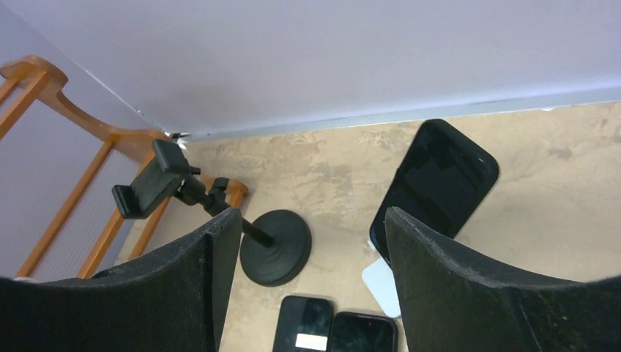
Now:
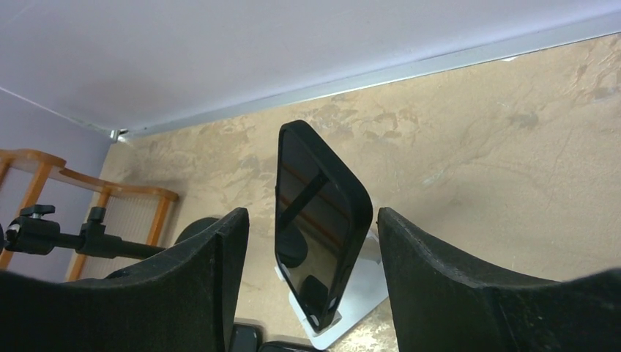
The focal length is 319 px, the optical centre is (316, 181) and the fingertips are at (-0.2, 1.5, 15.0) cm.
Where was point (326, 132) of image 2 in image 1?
[393, 150]
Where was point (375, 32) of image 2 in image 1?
[444, 78]
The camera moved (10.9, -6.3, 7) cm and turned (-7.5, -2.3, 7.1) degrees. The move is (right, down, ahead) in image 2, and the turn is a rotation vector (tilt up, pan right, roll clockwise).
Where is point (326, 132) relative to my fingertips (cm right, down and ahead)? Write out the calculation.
Match in image 1: (393, 150)
Lens distortion: small
Corrected for the turn = (393, 150) rotated by (7.5, 2.3, -7.1) degrees = (401, 96)
Disparity in x = 401 − 326 = 75 px
Pixels from centre = 401 − 316 = 85 px
Depth = (focal length × move right − pixels from centre × move ahead) ÷ disparity = (319 × 10.9 − 85 × 7) ÷ 75 = (3477.1 − 595) ÷ 75 = 2882.1 ÷ 75 = 38.4 cm
Right of the camera = (x − centre x) × depth ÷ focal length = (326 − 316) × 38.4 ÷ 319 = 1.2 cm
Down from the camera = (y − centre y) × depth ÷ focal length = (132 − 181) × 38.4 ÷ 319 = -5.9 cm
From the fingertips = (right, down, depth) − fingertips = (1.2, -5.9, 38.4) − (-0.2, 1.5, 15.0) = (1.4, -7.4, 23.4) cm
If I closed now, would that point be between the fingertips? no
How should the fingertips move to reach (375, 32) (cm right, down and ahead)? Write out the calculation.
Match in image 1: (444, 78)
Lens distortion: small
Corrected for the turn = (444, 78) rotated by (7.5, 2.3, -7.1) degrees = (449, 10)
Disparity in x = 449 − 375 = 74 px
Pixels from centre = 449 − 316 = 133 px
Depth = (focal length × move right − pixels from centre × move ahead) ÷ disparity = (319 × 10.9 − 133 × 7) ÷ 74 = (3477.1 − 931) ÷ 74 = 2546.1 ÷ 74 = 34.4 cm
Right of the camera = (x − centre x) × depth ÷ focal length = (375 − 316) × 34.4 ÷ 319 = 6.4 cm
Down from the camera = (y − centre y) × depth ÷ focal length = (32 − 181) × 34.4 ÷ 319 = -16.1 cm
From the fingertips = (right, down, depth) − fingertips = (6.4, -16.1, 34.4) − (-0.2, 1.5, 15.0) = (6.6, -17.6, 19.4) cm
If I closed now, would that point be between the fingertips? no
